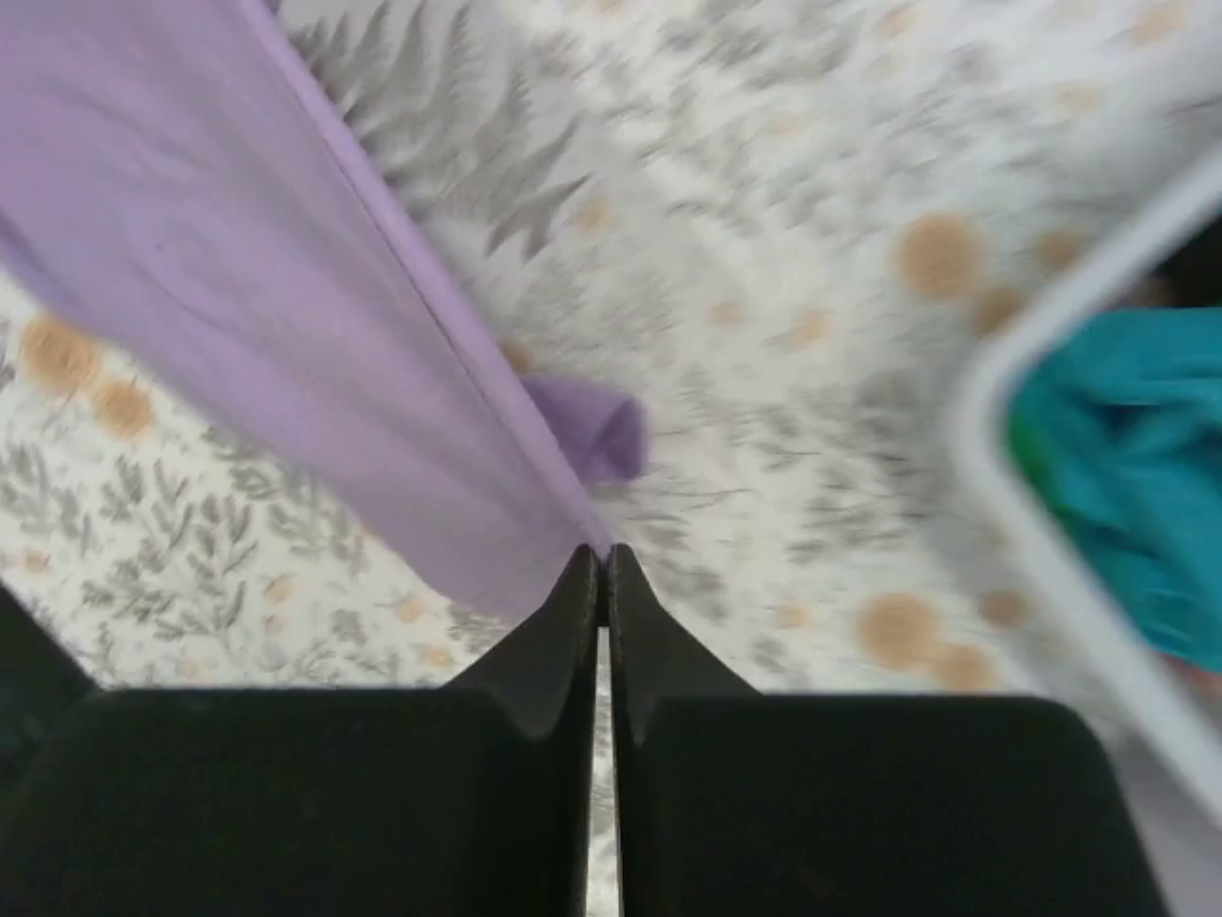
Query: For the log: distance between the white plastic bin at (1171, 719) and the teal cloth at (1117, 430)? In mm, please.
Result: 107mm.
